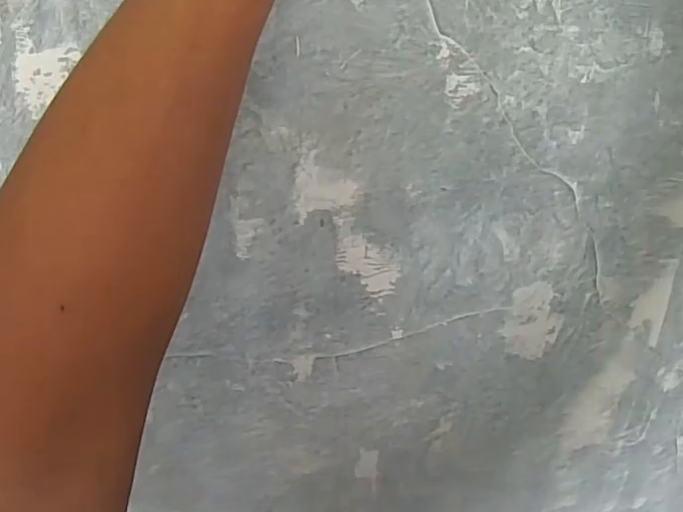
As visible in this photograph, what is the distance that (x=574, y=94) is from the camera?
30.4 centimetres

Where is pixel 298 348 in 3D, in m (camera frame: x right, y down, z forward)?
(-0.025, 0.054, 0.355)

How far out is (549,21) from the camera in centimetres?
28.3

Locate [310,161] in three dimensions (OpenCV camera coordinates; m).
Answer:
(-0.015, -0.047, 0.304)

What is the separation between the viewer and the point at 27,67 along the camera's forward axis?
262 mm

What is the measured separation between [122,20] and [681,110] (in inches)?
12.14

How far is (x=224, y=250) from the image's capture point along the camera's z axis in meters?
0.321

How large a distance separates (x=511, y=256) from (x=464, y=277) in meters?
0.030

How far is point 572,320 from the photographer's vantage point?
375 millimetres

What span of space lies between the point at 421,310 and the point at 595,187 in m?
0.125

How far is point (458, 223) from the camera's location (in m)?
0.332

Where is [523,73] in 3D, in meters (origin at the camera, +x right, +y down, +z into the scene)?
(0.094, -0.093, 0.295)

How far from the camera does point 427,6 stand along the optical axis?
0.900 feet

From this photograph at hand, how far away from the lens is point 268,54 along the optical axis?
0.909 ft

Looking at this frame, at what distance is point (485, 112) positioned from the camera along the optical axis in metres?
0.304
